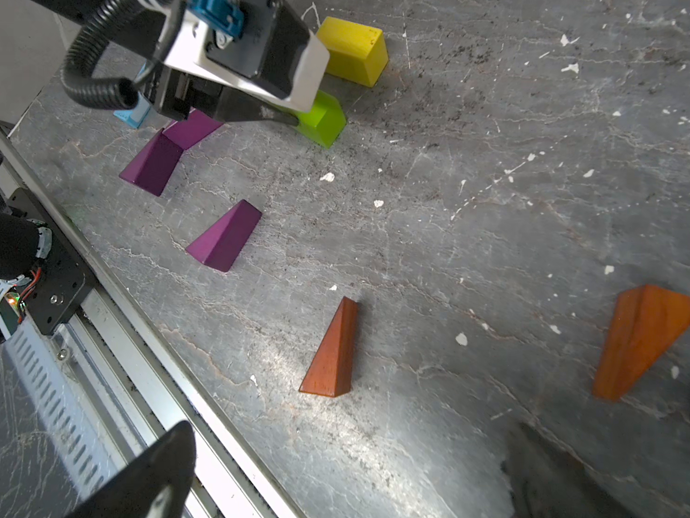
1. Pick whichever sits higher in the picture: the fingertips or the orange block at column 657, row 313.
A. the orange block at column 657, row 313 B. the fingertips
A
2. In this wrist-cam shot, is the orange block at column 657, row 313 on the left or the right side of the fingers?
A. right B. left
A
